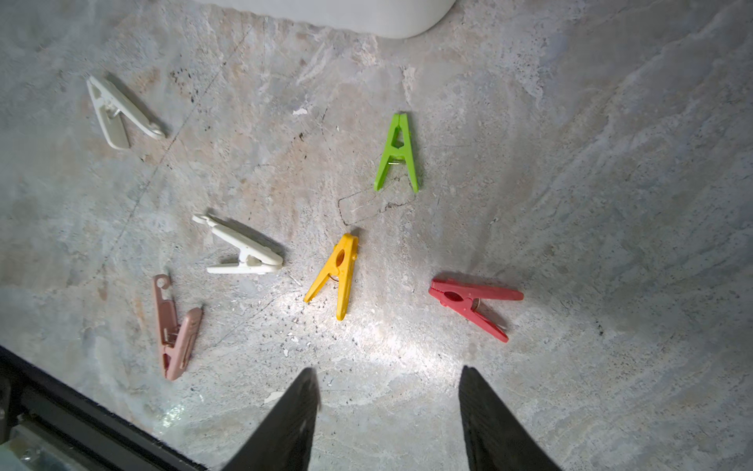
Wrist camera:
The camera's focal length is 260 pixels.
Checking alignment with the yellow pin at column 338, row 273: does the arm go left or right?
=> left
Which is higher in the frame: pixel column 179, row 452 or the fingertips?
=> the fingertips
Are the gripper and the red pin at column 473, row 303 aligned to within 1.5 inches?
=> no
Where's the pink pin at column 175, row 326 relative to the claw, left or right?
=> left
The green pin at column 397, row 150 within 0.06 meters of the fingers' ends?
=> no
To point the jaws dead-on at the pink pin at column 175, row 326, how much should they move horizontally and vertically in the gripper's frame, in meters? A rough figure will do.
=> left: 0.17 meters / down: 0.07 meters
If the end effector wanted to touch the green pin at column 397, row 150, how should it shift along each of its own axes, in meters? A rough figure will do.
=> right: 0.01 meters / up: 0.06 meters / forward: 0.11 meters
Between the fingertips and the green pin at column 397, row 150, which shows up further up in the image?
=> the green pin at column 397, row 150
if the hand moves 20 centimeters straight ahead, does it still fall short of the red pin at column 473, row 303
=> no
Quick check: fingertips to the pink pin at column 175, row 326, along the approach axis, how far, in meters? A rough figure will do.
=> 0.10 meters
